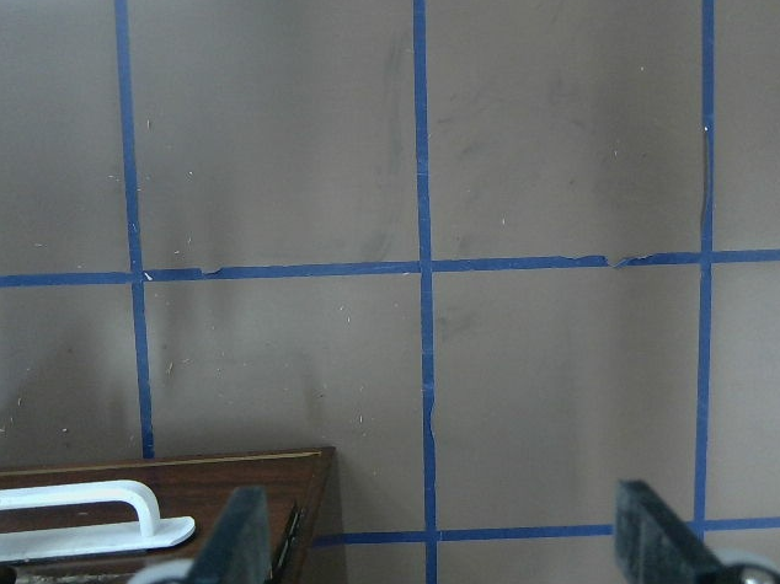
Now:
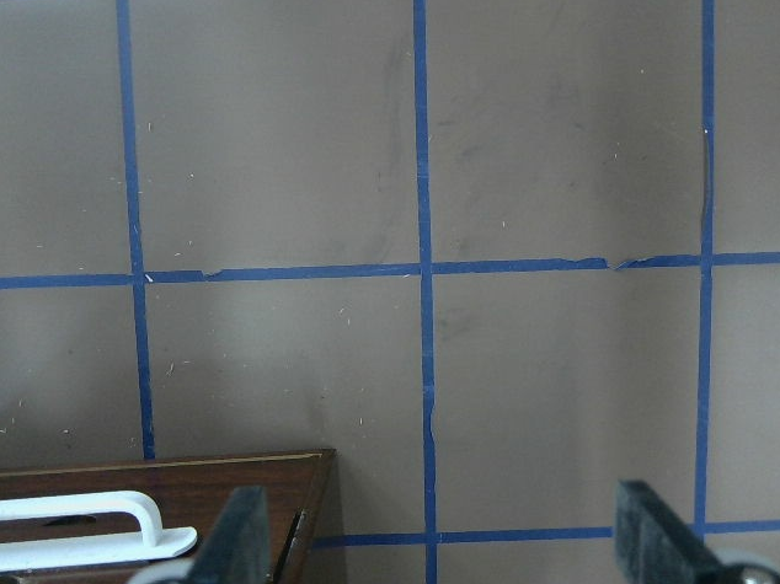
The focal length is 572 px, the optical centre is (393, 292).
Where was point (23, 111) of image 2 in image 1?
[22, 108]
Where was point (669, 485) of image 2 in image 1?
[669, 482]
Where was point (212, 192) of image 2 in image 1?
[211, 190]
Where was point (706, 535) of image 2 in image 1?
[706, 533]
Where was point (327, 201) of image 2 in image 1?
[327, 198]
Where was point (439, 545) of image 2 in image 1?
[439, 543]
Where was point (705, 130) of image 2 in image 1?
[705, 128]
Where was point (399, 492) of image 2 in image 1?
[398, 490]
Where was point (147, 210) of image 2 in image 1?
[145, 208]
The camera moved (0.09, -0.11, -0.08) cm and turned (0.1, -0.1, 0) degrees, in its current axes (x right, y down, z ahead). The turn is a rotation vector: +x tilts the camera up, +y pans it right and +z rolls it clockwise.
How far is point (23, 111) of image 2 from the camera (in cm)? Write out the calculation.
Same point in image 1: (22, 108)
Lens distortion: small
Without the rotation = (22, 108) rotated by (-0.1, 0.1, 0) degrees = (24, 109)
Parallax in y = 109 - 111 = -2 px, too small to triangulate
Depth by eye ≈ 47.5 cm
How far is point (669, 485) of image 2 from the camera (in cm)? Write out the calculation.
Same point in image 1: (669, 482)
Lens distortion: small
Without the rotation = (669, 482) rotated by (-0.1, 0.1, 0) degrees = (670, 483)
Parallax in y = 483 - 485 = -2 px, too small to triangulate
Depth by eye ≈ 51.1 cm
